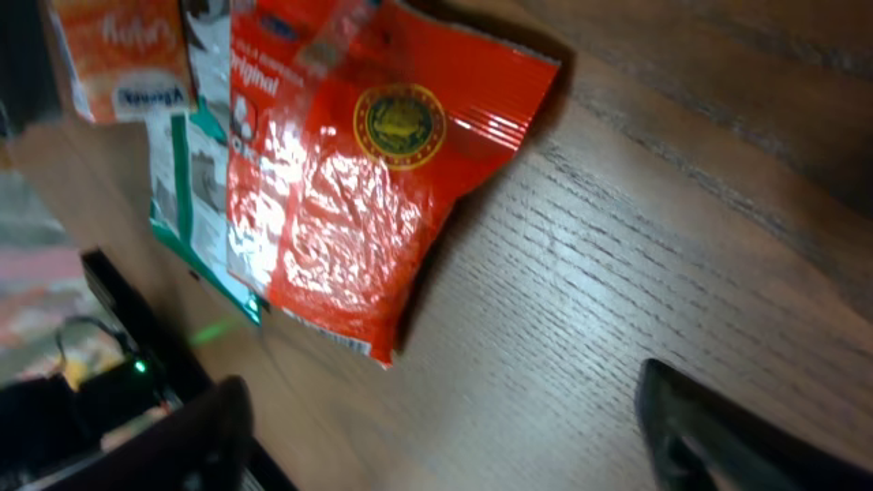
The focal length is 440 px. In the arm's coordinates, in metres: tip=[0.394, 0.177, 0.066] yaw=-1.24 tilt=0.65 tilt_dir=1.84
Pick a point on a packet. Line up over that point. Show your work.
Packet: pixel (123, 36)
Going straight down, the gripper lands at: (570, 277)
Gap right in the image ≈ -0.208 m
Gap up in the image ≈ 0.079 m
Image right, in the arm's axes = (cos(yaw), sin(yaw)) = (cos(-1.24), sin(-1.24)) = (0.325, -0.946)
Image up, in the arm's axes = (-sin(yaw), cos(yaw)) = (0.946, 0.325)
Move = gap right × image right + gap up × image up = -0.208 × (0.325, -0.946) + 0.079 × (0.946, 0.325) = (0.007, 0.222) m
Goal = tip + move = (0.394, 0.177) + (0.007, 0.222) = (0.401, 0.399) m
Distance to move = √(0.007² + 0.222²) = 0.222 m
Lined up before moving (within 0.02 m)? 0.222 ≥ 0.02, so no
